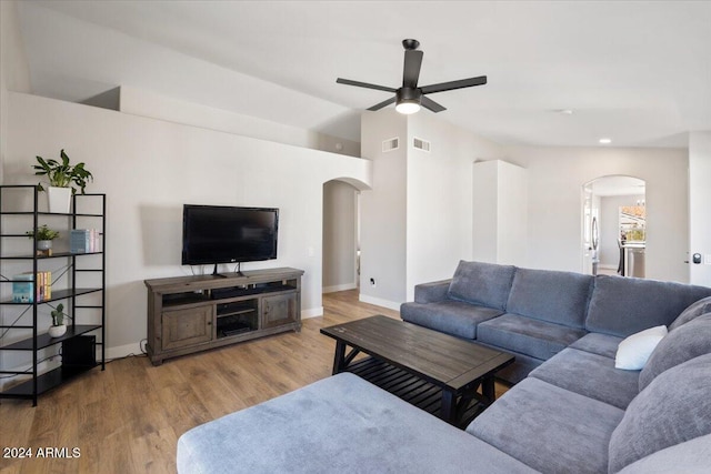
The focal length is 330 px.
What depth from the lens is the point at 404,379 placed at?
266cm

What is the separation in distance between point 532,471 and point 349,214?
6.05 metres

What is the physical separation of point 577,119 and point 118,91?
592 cm

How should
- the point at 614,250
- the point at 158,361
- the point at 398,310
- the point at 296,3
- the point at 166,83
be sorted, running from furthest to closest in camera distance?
the point at 614,250, the point at 398,310, the point at 166,83, the point at 158,361, the point at 296,3

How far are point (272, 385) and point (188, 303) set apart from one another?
1.28m

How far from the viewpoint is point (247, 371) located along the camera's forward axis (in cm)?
305

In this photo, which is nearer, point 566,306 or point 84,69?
point 566,306

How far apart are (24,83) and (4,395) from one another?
10.0 feet

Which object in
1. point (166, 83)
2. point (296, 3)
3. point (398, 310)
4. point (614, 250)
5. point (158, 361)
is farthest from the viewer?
point (614, 250)

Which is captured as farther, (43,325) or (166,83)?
(166,83)

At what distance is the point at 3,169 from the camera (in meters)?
2.77

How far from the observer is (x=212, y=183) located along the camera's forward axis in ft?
12.9

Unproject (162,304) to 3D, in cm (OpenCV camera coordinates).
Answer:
(-189, 66, 321)

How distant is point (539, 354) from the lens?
8.51ft

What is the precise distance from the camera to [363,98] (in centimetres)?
471

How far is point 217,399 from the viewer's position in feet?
8.42

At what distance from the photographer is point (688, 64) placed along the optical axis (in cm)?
268

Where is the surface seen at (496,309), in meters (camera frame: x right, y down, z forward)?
(1.48, 0.76, 3.45)

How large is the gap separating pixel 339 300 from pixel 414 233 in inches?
74.4

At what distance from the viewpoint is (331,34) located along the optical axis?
306 centimetres

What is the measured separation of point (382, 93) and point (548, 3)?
2.47m

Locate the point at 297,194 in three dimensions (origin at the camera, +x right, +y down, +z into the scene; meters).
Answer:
(-0.83, -0.60, 4.69)

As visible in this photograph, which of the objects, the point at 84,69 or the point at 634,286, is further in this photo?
the point at 84,69
